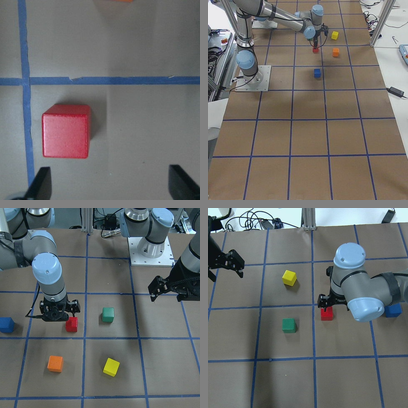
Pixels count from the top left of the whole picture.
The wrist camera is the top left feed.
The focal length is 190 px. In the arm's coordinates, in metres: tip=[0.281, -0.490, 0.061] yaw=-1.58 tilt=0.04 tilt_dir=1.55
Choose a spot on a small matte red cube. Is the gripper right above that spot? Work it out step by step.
Small matte red cube: pixel (65, 131)
Spot straight below the gripper: (106, 140)
Offset right in the image ≈ -0.039 m
Offset up in the image ≈ 0.025 m
Image right, in the arm's axes = (cos(yaw), sin(yaw)) = (cos(-1.58), sin(-1.58)) = (-0.009, -1.000)
Image up, in the arm's axes = (-sin(yaw), cos(yaw)) = (1.000, -0.009)
Move = offset right * image right + offset up * image up = -0.039 * (-0.009, -1.000) + 0.025 * (1.000, -0.009) = (0.025, 0.039) m
Goal = tip + move = (0.281, -0.490) + (0.025, 0.039) = (0.306, -0.451) m
Distance to move = sqrt(0.025^2 + 0.039^2) = 0.046 m
Lined up (within 0.02 m)? 0.046 >= 0.02, so no
